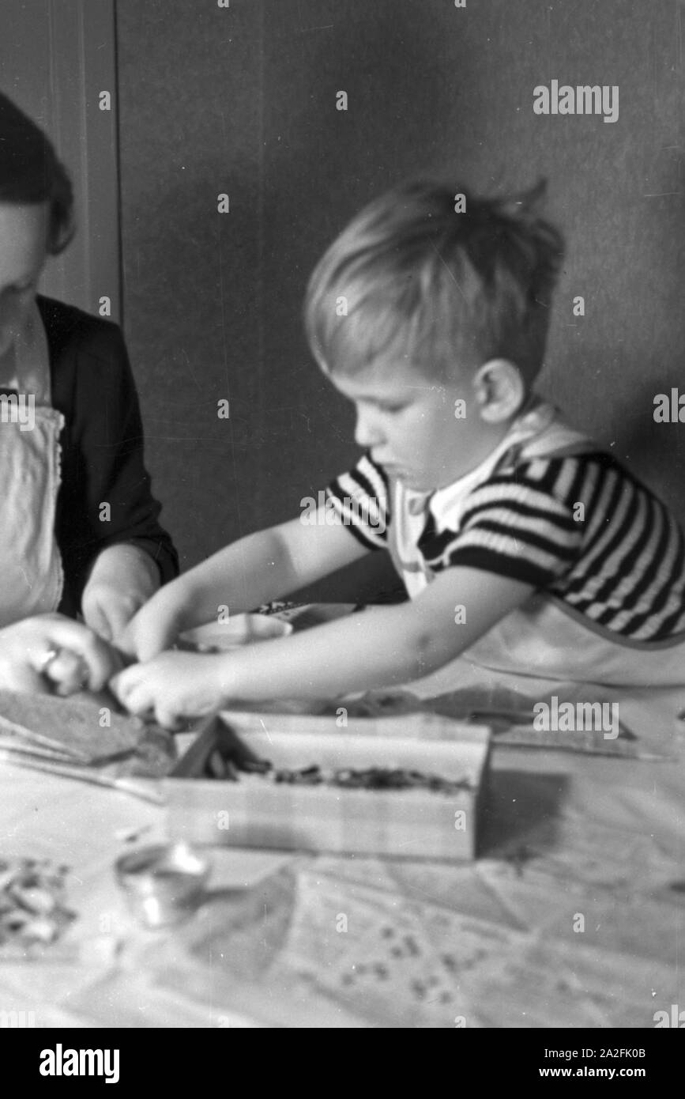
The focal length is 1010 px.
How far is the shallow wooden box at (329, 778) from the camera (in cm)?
58.0
